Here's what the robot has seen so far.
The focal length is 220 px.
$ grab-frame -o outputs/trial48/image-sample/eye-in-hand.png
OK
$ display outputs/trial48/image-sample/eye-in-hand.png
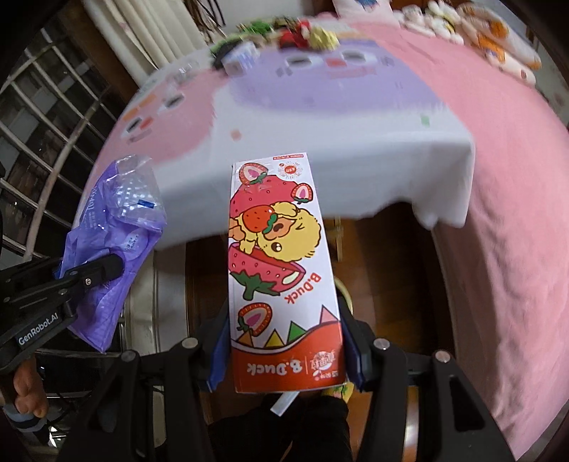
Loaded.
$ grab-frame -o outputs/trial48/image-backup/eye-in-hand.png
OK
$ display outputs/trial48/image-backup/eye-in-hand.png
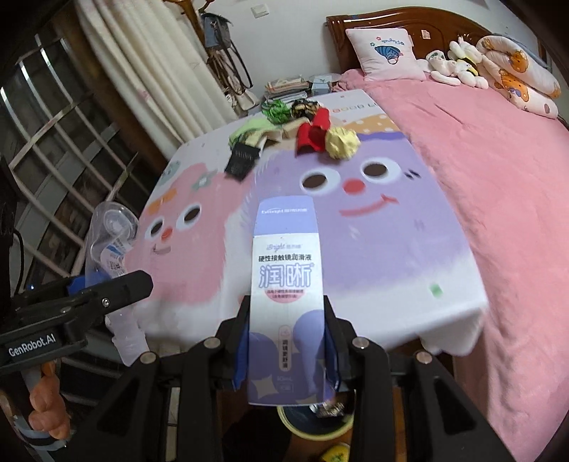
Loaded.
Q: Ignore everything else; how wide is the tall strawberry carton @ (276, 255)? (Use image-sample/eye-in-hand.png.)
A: About 49 millimeters
